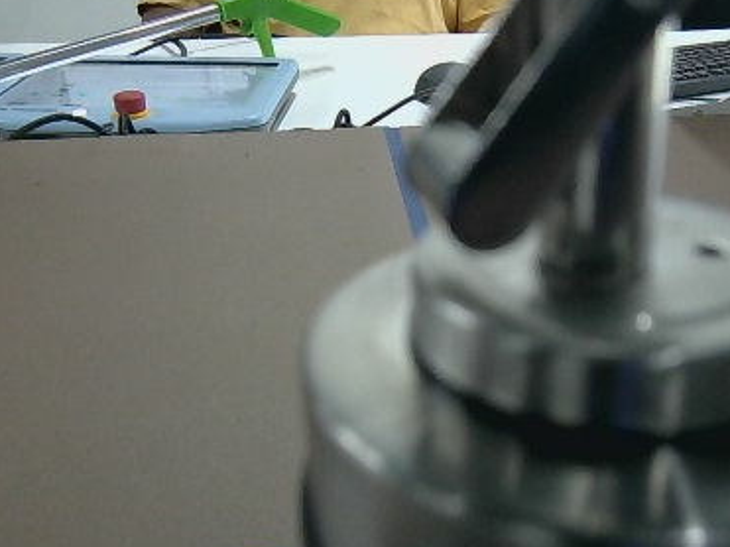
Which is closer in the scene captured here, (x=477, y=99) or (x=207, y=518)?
(x=477, y=99)

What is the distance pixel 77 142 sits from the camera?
62.0 cm

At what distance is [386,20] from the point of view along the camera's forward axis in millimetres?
1435

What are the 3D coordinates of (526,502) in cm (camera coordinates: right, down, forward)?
(2.8, 4.0, 15.4)

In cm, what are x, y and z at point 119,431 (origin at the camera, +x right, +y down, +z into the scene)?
(-9.0, 5.8, 34.5)

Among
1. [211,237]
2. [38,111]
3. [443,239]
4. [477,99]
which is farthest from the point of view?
[38,111]

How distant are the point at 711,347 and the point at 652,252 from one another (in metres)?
0.030

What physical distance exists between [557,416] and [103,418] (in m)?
0.233

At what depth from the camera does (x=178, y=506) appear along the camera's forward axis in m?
0.308

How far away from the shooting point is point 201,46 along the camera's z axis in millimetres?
1147

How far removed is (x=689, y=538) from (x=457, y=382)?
2.05 inches

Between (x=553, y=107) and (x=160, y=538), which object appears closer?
(x=553, y=107)

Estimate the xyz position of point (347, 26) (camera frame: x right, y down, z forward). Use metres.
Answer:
(-0.025, -0.378, 1.417)

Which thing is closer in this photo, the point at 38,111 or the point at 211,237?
the point at 211,237

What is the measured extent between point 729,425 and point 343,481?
0.074 m

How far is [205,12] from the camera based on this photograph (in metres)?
1.046

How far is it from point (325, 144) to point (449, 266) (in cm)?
43.4

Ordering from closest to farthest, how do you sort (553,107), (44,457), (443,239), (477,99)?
(553,107), (477,99), (443,239), (44,457)

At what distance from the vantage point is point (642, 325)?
16.4cm

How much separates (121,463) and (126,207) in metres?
0.229

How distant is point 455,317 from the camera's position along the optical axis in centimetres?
17.5

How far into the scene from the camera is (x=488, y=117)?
16.7cm

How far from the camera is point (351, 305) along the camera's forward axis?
0.221m
